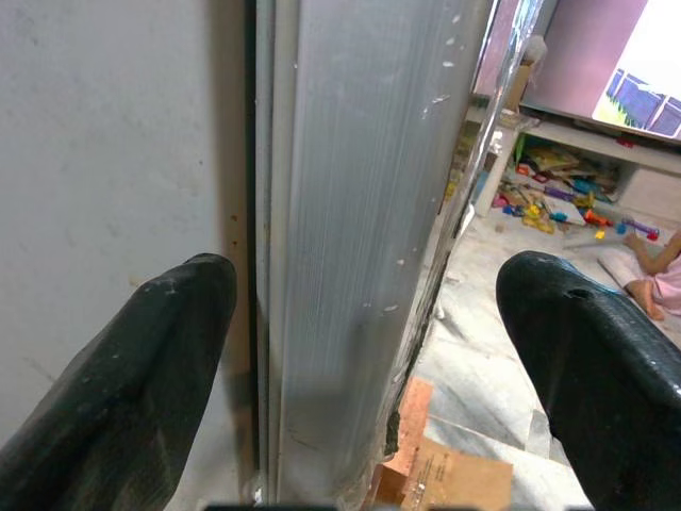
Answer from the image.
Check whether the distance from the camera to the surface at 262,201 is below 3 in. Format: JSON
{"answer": false}
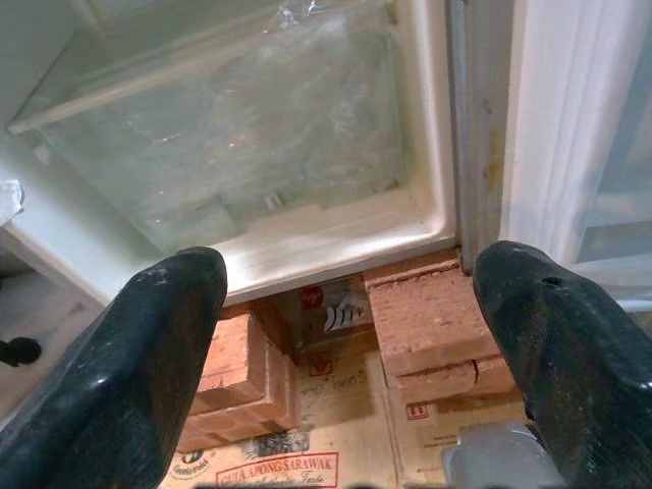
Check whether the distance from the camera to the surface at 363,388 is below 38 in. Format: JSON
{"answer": true}
